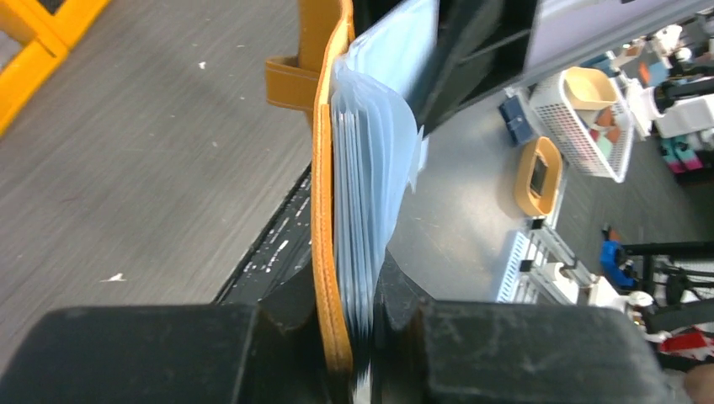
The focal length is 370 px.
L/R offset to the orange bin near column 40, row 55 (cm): 30 left
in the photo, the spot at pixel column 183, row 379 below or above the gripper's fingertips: below
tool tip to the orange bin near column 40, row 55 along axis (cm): 25
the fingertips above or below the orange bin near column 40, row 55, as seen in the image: below
